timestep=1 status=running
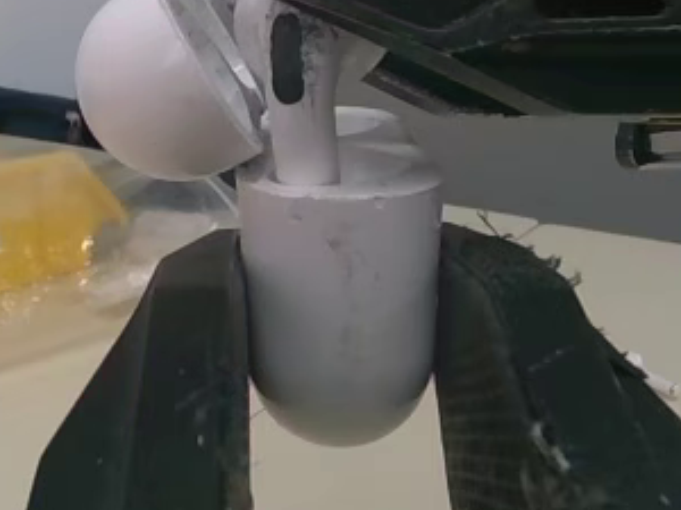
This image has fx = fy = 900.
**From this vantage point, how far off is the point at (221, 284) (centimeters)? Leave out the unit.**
8.3

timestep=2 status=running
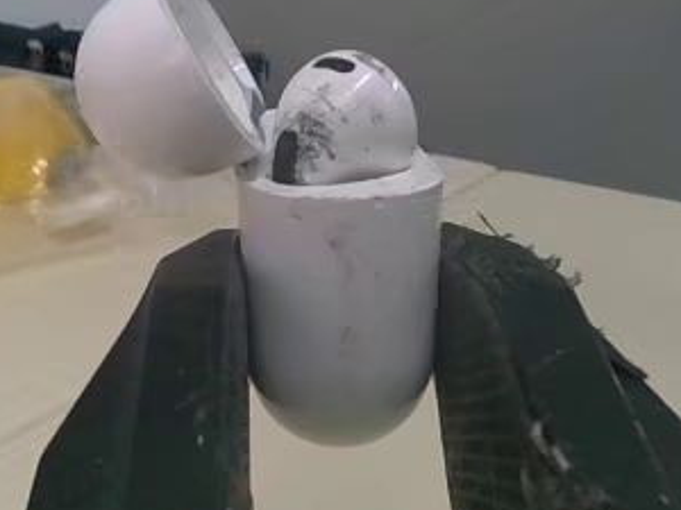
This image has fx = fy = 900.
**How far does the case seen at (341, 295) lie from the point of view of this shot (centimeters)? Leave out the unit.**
8.2

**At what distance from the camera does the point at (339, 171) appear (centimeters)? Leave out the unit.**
8.1

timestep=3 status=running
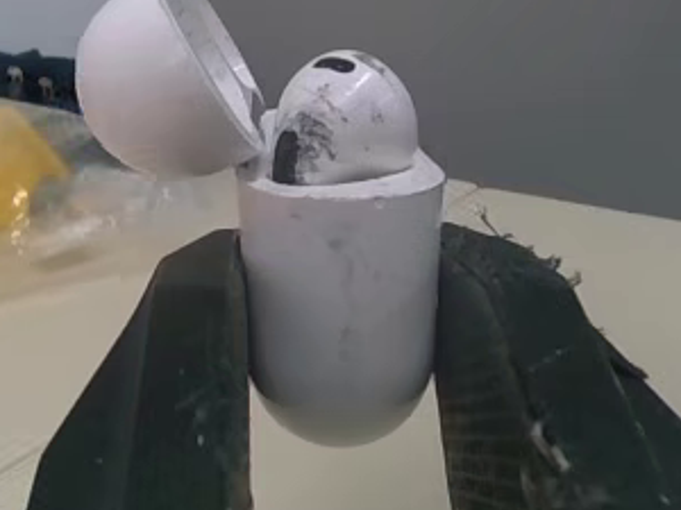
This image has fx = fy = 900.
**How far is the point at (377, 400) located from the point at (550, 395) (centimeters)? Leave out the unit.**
2.2

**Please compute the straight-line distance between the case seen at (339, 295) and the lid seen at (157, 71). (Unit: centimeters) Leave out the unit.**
2.6

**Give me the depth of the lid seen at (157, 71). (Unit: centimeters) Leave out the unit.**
7.9

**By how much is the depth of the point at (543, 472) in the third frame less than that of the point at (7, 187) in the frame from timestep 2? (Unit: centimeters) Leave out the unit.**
43.6

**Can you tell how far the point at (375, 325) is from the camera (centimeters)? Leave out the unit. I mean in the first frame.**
8.3

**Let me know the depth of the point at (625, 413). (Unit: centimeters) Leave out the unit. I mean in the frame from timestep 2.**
6.8

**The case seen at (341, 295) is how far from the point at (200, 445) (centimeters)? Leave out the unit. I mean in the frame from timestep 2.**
2.2

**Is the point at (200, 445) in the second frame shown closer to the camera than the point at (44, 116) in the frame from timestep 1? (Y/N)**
Y

